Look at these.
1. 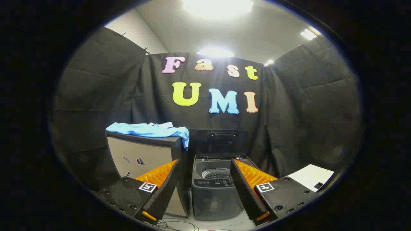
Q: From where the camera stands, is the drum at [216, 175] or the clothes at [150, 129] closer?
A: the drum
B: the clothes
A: B: the clothes
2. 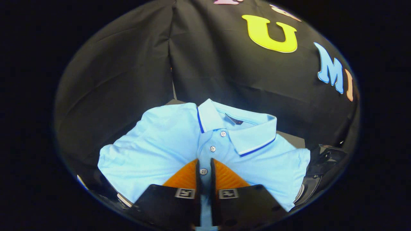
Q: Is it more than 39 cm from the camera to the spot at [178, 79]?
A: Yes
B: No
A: A: Yes
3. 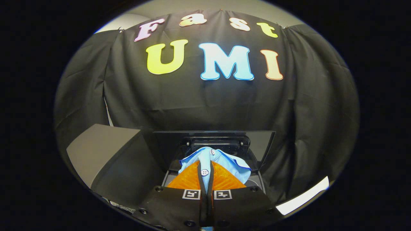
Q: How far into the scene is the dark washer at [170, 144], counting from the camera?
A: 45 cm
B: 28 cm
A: B: 28 cm
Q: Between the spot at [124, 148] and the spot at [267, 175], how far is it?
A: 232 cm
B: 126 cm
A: B: 126 cm
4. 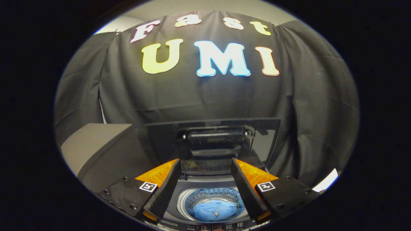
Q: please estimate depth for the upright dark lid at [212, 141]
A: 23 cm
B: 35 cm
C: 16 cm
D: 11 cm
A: A: 23 cm
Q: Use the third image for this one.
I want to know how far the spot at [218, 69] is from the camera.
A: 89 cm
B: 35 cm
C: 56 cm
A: C: 56 cm
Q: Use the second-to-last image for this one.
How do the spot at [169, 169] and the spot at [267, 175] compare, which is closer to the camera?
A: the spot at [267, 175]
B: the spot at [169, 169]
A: B: the spot at [169, 169]
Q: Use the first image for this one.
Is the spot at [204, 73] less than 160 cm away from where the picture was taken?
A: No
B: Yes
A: B: Yes
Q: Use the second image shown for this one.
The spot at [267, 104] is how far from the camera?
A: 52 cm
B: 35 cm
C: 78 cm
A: A: 52 cm
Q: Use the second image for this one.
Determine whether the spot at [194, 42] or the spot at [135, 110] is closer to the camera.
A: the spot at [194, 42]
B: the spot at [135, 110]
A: A: the spot at [194, 42]
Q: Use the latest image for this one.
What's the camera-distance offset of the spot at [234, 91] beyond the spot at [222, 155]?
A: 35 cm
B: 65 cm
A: A: 35 cm
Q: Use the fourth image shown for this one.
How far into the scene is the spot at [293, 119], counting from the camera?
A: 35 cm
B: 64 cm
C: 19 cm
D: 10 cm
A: B: 64 cm
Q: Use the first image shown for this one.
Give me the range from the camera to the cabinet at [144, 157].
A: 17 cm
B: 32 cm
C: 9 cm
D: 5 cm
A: B: 32 cm
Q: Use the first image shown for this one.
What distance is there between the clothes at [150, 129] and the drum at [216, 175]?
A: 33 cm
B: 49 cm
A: B: 49 cm
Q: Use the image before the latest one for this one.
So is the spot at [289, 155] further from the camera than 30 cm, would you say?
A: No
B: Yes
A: B: Yes
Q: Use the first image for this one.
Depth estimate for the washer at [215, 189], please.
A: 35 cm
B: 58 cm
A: A: 35 cm
